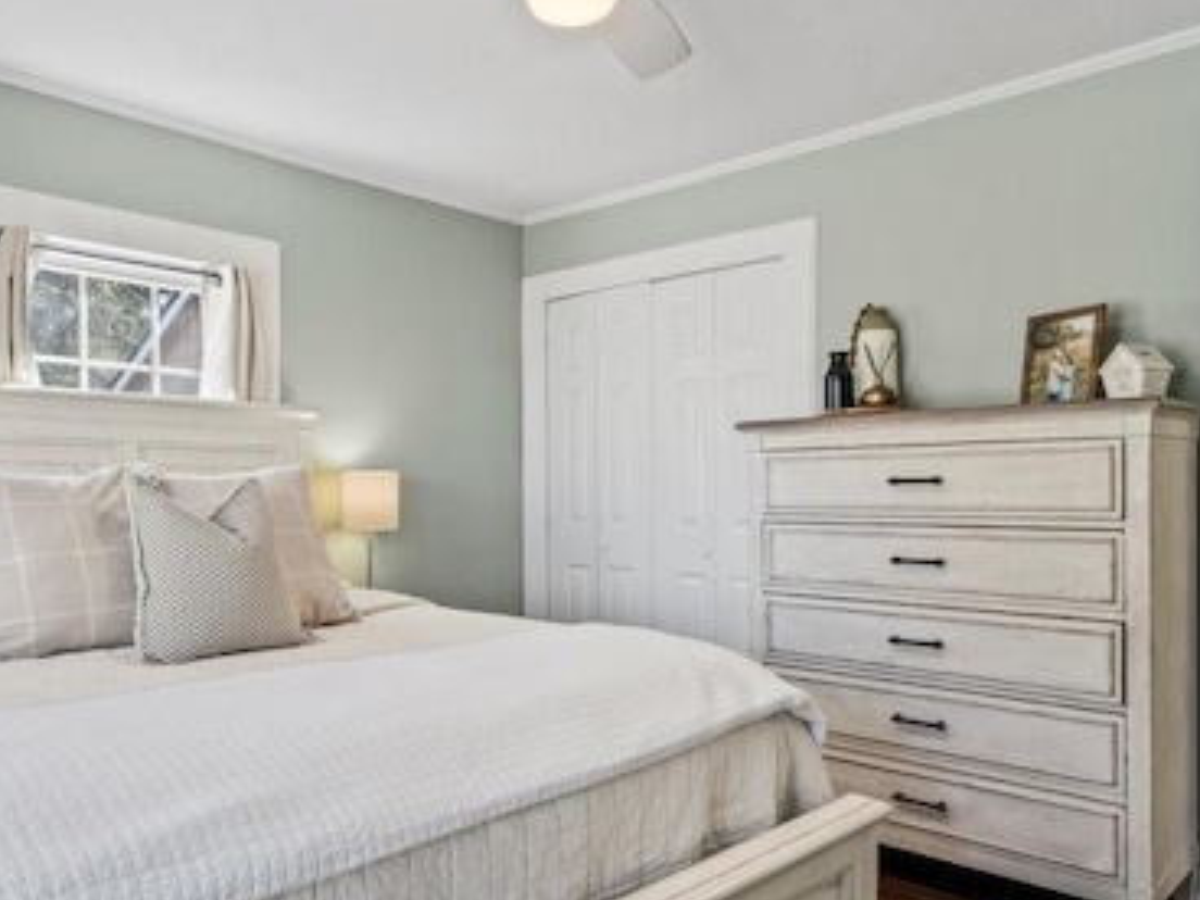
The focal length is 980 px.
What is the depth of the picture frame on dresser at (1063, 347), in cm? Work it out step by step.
Edges: (1064, 308), (1063, 403)
Real size ≈ 28.2 cm
Size in pixels = sqrt((1064 - 1063)^2 + (403 - 308)^2) = 95 px
Distance = focal length * real size / size in pixels = 980 * 28.2 / 95 = 290.9 cm
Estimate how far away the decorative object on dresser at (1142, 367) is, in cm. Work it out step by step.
Edges: (1099, 369), (1176, 369)
Real size ≈ 20.8 cm
Size in pixels = 1176 - 1099 = 77 px
Distance = focal length * real size / size in pixels = 980 * 20.8 / 77 = 264.7 cm
